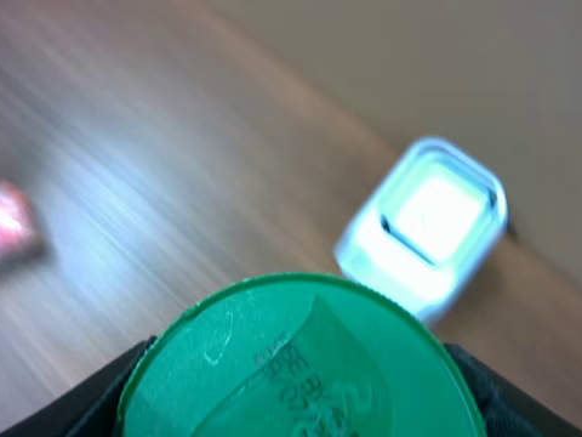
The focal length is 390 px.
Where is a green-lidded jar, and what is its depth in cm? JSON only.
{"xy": [296, 358], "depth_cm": 7.2}
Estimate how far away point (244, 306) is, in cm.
7.6
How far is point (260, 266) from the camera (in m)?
0.355
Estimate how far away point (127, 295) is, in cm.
32.7
